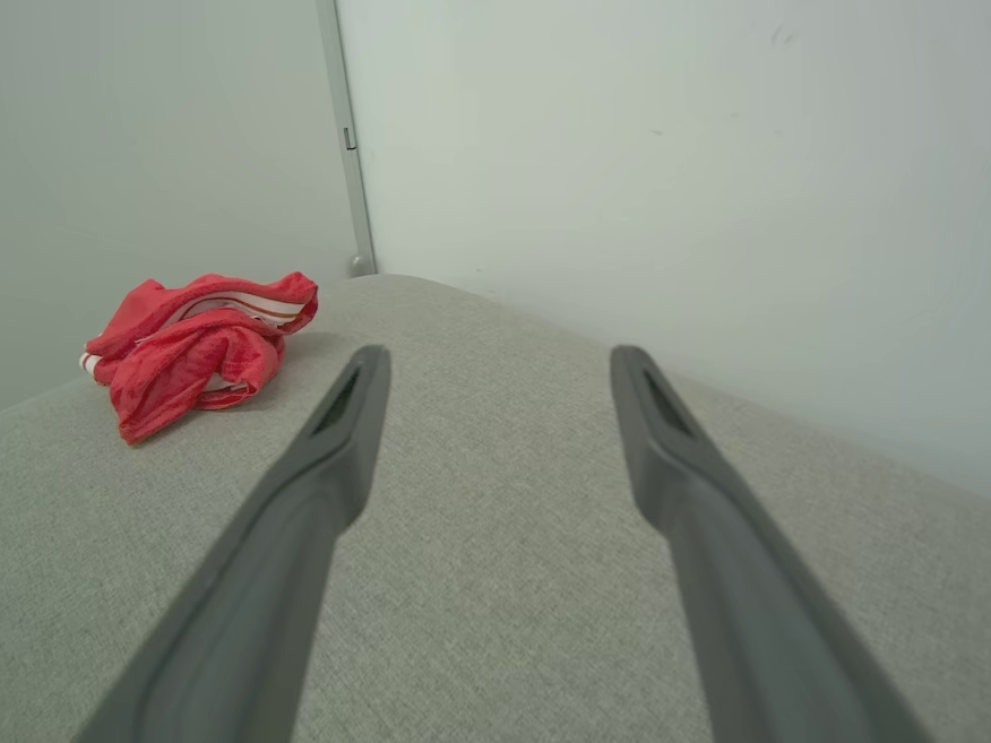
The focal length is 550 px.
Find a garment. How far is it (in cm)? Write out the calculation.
Pixel: (184, 354)
Opposite edges: (184, 288), (230, 405)
Apparent span = sqrt((230 - 184)^2 + (405 - 288)^2) = 126 px
Actual span: about 9.4 cm
Depth = focal length * actual span / apparent span = 550 * 9.4 / 126 = 41.0 cm
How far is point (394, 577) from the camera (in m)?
0.277
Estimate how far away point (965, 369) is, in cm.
44.4
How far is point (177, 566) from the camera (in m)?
0.288
